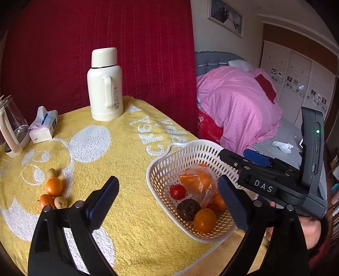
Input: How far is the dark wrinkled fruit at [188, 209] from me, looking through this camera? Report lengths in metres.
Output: about 0.190 m
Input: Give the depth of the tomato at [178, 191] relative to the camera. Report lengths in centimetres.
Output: about 21.7 cm
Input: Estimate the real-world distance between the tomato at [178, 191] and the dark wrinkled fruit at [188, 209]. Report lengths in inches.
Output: about 1.5 in
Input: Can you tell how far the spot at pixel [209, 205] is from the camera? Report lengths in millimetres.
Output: about 198 mm
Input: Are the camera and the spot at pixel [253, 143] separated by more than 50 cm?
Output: yes
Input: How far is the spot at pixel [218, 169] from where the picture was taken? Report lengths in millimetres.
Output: about 256 mm
